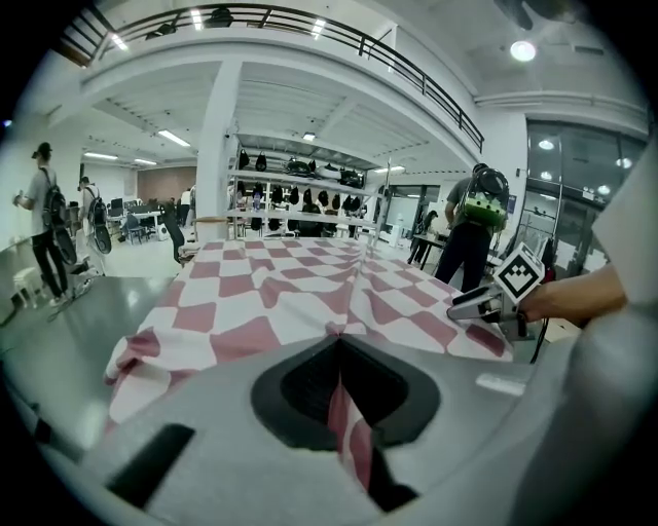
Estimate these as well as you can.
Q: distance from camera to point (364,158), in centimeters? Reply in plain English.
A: From where the picture was taken, point (364,158) is about 175.2 centimeters away.
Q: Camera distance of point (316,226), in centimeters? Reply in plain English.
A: Point (316,226) sits 258.3 centimeters from the camera.
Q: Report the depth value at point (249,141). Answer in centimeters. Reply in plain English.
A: Point (249,141) is at a depth of 143.5 centimeters.
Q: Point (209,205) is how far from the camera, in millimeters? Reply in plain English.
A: Measured from the camera, point (209,205) is 1209 millimeters away.
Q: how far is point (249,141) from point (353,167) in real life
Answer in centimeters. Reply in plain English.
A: The distance of point (353,167) from point (249,141) is about 158.6 centimeters.
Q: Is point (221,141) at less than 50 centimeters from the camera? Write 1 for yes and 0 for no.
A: 0
